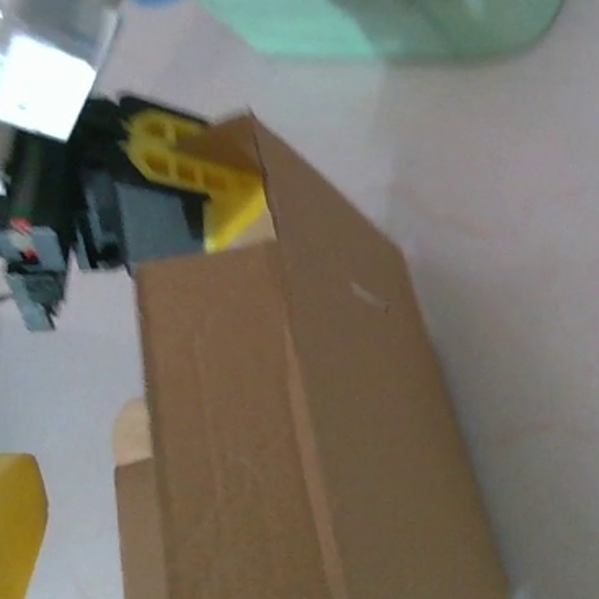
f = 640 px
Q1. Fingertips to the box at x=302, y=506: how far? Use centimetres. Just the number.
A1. 8.7

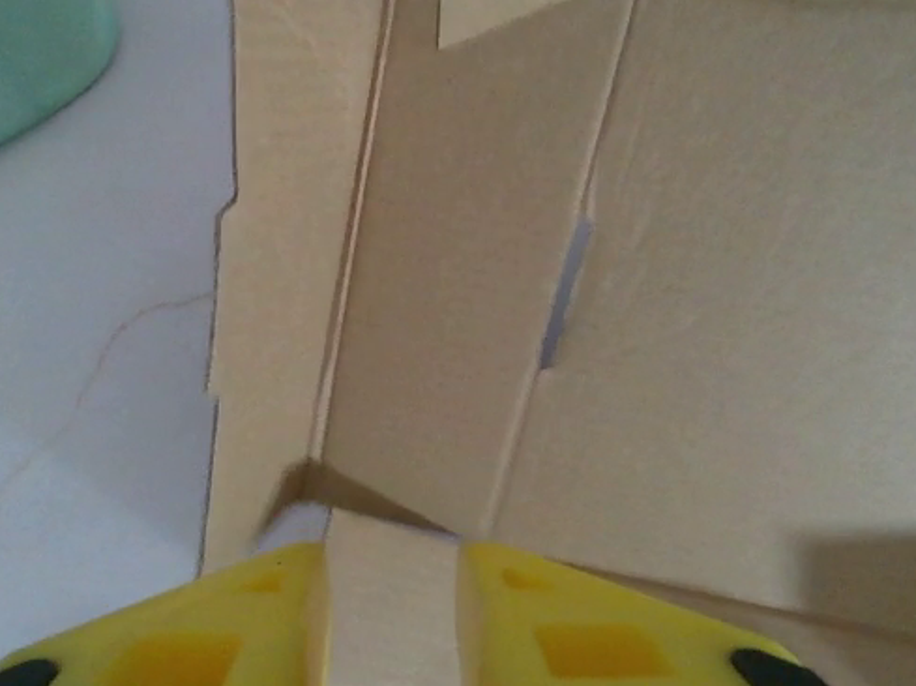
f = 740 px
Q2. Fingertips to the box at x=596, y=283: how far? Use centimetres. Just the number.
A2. 10.2

